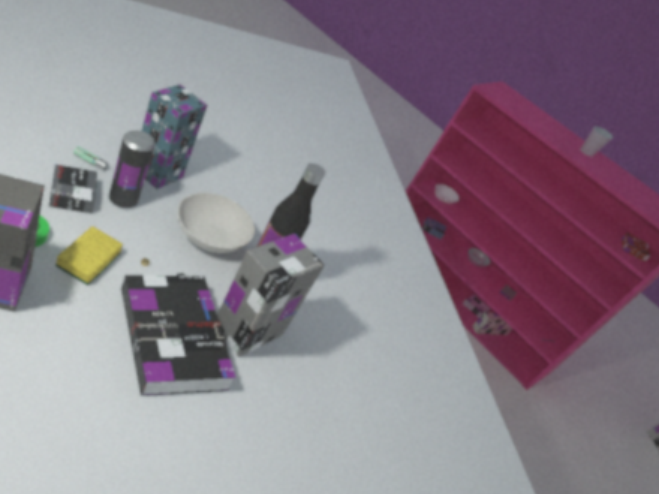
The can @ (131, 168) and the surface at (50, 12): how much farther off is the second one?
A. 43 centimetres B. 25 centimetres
A
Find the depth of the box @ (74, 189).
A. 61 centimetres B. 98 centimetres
B
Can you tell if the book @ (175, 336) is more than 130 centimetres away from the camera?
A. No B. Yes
A
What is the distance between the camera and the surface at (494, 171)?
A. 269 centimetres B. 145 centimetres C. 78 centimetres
A
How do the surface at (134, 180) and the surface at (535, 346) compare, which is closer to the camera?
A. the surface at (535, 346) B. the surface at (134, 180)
B
